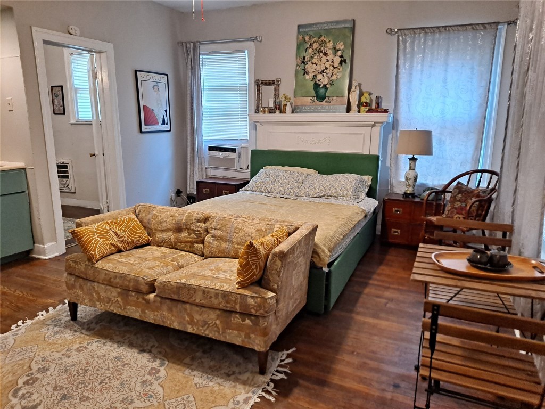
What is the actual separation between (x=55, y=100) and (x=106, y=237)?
4290mm

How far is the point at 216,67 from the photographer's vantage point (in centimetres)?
534

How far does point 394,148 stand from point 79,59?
4.66 m

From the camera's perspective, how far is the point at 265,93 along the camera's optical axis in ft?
16.6

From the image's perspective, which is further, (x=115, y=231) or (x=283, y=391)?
(x=115, y=231)

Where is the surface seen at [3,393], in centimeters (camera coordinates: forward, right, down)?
(196, -140, 98)

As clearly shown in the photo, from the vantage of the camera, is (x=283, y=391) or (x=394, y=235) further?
(x=394, y=235)

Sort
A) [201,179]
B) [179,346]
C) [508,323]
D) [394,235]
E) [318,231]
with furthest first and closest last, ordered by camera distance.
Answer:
1. [201,179]
2. [394,235]
3. [318,231]
4. [179,346]
5. [508,323]

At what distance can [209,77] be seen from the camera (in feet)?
17.8

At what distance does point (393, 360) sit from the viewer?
224 cm

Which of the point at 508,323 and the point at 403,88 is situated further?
the point at 403,88

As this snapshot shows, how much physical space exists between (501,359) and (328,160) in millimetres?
3232

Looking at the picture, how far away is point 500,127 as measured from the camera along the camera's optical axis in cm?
395

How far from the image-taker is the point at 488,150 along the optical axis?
160 inches

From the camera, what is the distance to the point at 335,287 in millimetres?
2787

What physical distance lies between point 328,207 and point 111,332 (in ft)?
7.05

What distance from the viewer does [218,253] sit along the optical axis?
264 cm

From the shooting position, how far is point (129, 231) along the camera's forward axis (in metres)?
2.79

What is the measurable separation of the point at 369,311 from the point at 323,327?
1.43 ft

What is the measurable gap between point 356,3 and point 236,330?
13.0 ft

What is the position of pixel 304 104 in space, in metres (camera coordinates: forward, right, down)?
(4.77, 0.40, -1.26)

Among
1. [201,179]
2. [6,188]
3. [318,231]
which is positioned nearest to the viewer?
[318,231]

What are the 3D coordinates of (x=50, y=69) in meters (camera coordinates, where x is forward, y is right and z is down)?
(5.72, -3.37, -2.05)
